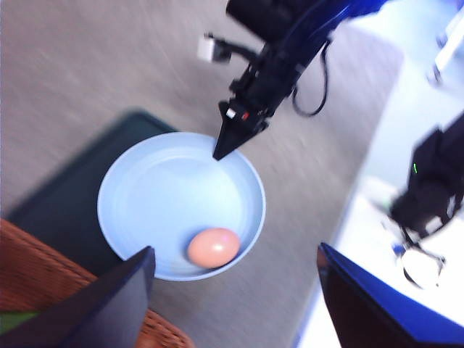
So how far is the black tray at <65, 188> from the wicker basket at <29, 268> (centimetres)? 13 centimetres
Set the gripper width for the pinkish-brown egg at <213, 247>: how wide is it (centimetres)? 6 centimetres
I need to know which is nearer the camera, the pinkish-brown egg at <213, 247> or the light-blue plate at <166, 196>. the pinkish-brown egg
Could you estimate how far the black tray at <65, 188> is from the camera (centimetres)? 46 centimetres
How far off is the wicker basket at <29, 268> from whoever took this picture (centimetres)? 36 centimetres
